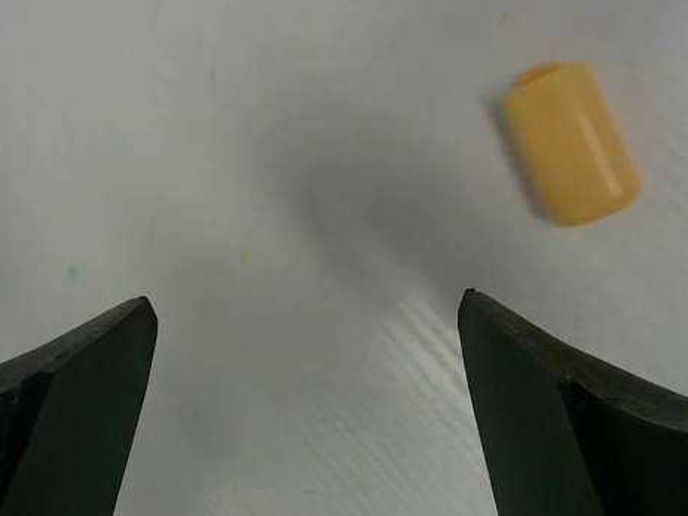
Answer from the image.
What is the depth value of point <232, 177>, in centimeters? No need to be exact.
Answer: 21 cm
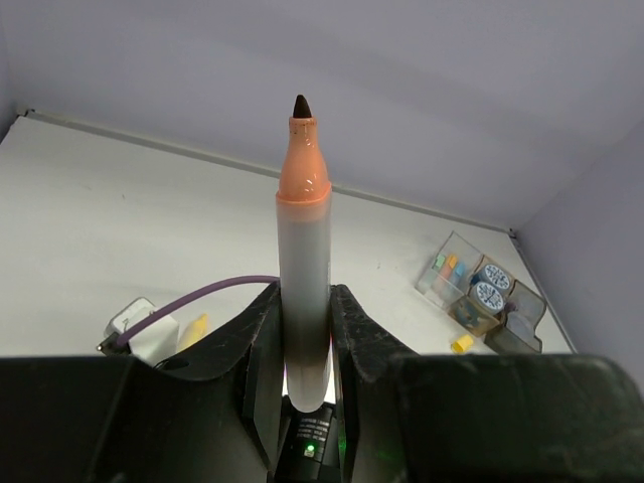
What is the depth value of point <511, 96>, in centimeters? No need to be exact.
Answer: 76 cm
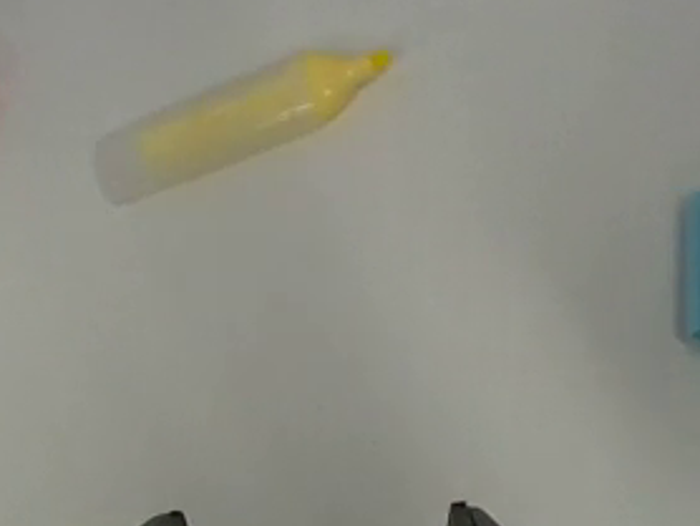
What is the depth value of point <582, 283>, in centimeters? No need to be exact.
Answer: 28 cm
